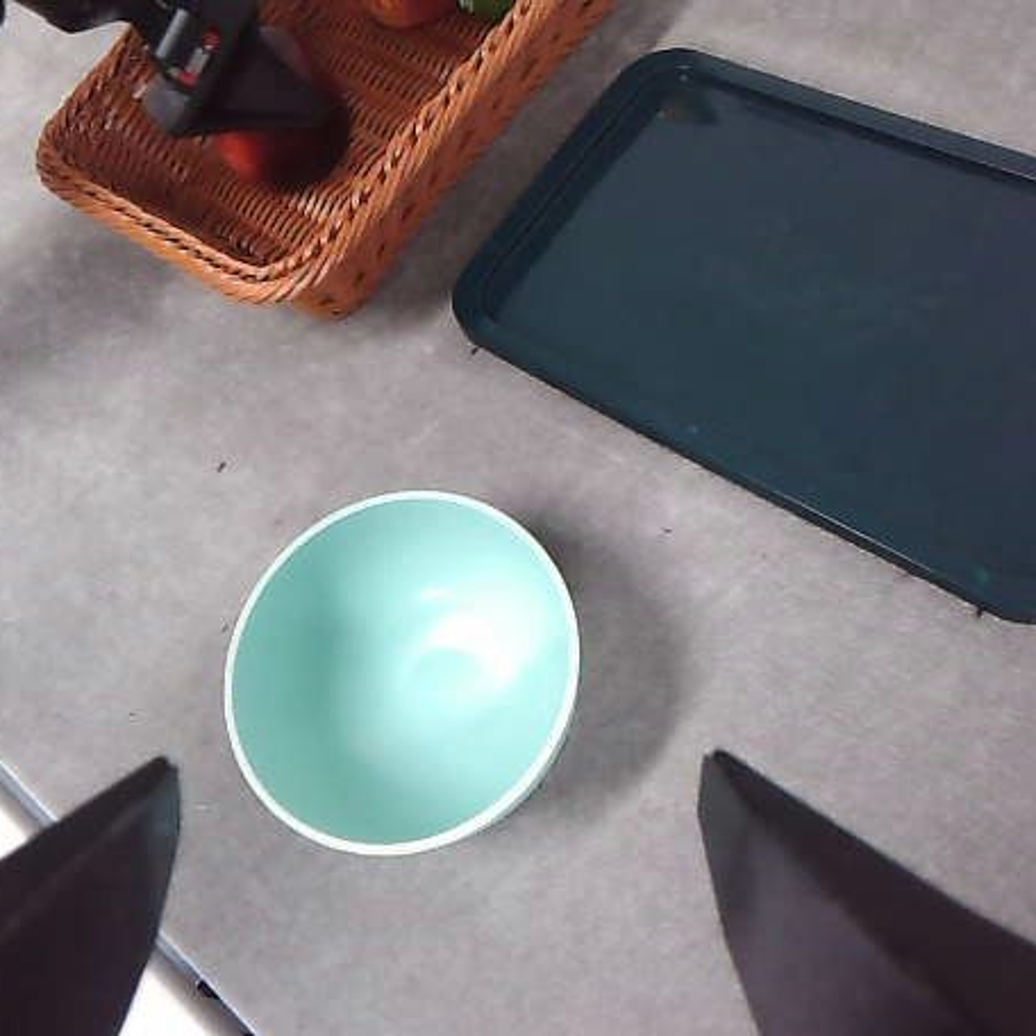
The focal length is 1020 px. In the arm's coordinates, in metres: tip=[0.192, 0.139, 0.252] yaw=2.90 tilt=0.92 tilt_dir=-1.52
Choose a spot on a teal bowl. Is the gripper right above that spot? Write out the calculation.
Teal bowl: at (407, 648)
Where the gripper would land: (693, 977)
Offset right in the picture ≈ -0.091 m
Offset up in the picture ≈ 0.114 m
Picture right, in the arm's axes = (cos(yaw), sin(yaw)) = (cos(2.90), sin(2.90)) = (-0.971, 0.239)
Picture up, in the arm's axes = (-sin(yaw), cos(yaw)) = (-0.239, -0.971)
Move = offset right × picture right + offset up × picture up = -0.091 × (-0.971, 0.239) + 0.114 × (-0.239, -0.971) = (0.061, -0.132) m
Goal = tip + move = (0.192, 0.139) + (0.061, -0.132) = (0.253, 0.007) m
Distance to move = √(0.061² + (-0.132)²) = 0.145 m
Lined up (within 0.02 m)? 0.145 ≥ 0.02, so no
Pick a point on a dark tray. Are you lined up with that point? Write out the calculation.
Dark tray: at (871, 312)
Where the gripper would land: (693, 977)
Offset right in the picture ≈ 0.090 m
Offset up in the picture ≈ 0.224 m
Picture right, in the arm's axes = (cos(yaw), sin(yaw)) = (cos(2.90), sin(2.90)) = (-0.971, 0.239)
Picture up, in the arm's axes = (-sin(yaw), cos(yaw)) = (-0.239, -0.971)
Move = offset right × picture right + offset up × picture up = 0.090 × (-0.971, 0.239) + 0.224 × (-0.239, -0.971) = (-0.141, -0.196) m
Goal = tip + move = (0.192, 0.139) + (-0.141, -0.196) = (0.051, -0.057) m
Distance to move = √((-0.141)² + (-0.196)²) = 0.241 m
Lined up (within 0.02 m)? 0.241 ≥ 0.02, so no
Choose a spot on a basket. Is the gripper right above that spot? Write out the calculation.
Basket: at (448, 92)
Where the gripper would land: (693, 977)
Offset right in the picture ≈ -0.051 m
Offset up in the picture ≈ 0.320 m
Picture right, in the arm's axes = (cos(yaw), sin(yaw)) = (cos(2.90), sin(2.90)) = (-0.971, 0.239)
Picture up, in the arm's axes = (-sin(yaw), cos(yaw)) = (-0.239, -0.971)
Move = offset right × picture right + offset up × picture up = -0.051 × (-0.971, 0.239) + 0.320 × (-0.239, -0.971) = (-0.027, -0.323) m
Goal = tip + move = (0.192, 0.139) + (-0.027, -0.323) = (0.165, -0.184) m
Distance to move = √((-0.027)² + (-0.323)²) = 0.324 m
Lined up (within 0.02 m)? 0.324 ≥ 0.02, so no
